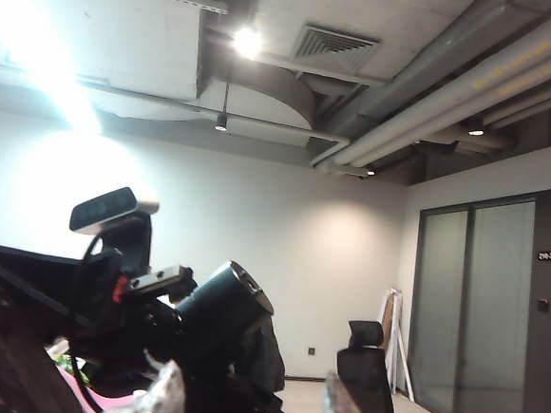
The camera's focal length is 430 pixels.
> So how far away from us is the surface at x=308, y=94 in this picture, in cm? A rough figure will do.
438
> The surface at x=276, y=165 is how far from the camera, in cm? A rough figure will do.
507
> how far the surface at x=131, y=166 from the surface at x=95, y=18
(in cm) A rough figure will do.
201
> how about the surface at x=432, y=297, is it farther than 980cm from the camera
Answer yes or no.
no
